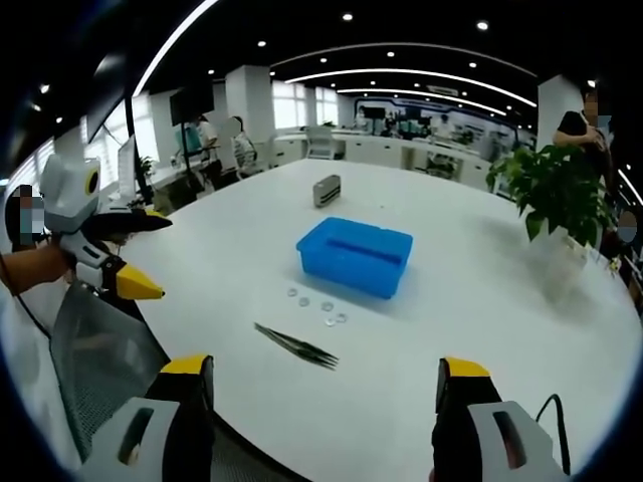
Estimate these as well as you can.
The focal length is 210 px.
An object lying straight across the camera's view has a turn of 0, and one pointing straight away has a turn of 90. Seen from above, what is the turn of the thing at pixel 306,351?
30°.
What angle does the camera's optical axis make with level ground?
32°.
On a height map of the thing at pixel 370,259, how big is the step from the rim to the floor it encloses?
4.8 centimeters.
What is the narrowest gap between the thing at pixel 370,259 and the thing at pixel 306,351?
10.7 centimeters.
